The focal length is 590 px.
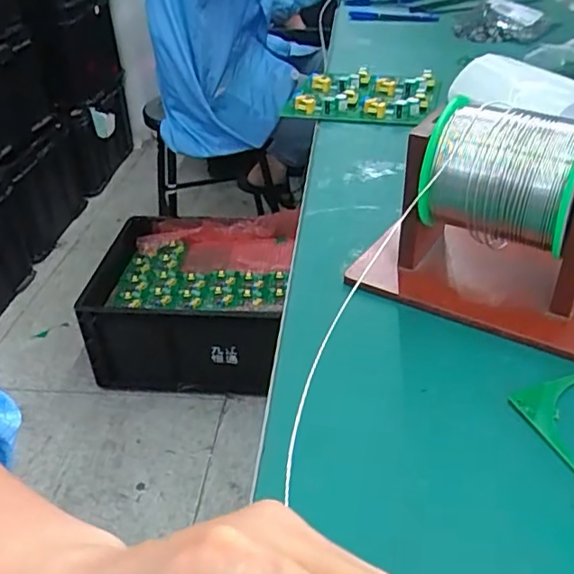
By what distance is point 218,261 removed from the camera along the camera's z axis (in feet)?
4.815

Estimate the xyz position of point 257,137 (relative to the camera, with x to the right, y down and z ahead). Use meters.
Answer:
(-0.066, -0.335, 1.332)

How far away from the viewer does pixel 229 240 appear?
1.413 meters

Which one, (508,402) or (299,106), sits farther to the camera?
(299,106)

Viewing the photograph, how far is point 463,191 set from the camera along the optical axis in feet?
0.986

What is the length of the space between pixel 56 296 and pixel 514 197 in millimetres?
1466

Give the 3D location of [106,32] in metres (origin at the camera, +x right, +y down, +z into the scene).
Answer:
(-0.617, -0.871, 2.037)

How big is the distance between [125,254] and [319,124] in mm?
1005

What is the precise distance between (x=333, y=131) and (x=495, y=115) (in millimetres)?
271

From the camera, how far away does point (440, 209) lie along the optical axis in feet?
1.017

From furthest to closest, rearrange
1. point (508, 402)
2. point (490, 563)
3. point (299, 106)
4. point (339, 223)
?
point (299, 106) > point (339, 223) > point (508, 402) > point (490, 563)

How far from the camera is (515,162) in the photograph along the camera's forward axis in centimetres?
28.3

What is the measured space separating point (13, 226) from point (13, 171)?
0.590ft

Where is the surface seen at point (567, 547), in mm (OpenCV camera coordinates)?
(98, 91, 208)

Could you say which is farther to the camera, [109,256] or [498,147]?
[109,256]

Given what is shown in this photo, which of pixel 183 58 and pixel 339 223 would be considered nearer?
pixel 339 223

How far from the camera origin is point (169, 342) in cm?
122.8

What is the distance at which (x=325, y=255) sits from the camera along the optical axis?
37.3cm

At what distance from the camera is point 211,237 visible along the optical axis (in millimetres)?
1431

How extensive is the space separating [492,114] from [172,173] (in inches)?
50.82

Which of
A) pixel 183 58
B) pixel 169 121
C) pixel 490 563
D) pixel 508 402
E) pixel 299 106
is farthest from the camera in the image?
pixel 169 121

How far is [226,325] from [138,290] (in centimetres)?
26.4

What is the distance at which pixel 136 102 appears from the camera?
232.9 centimetres
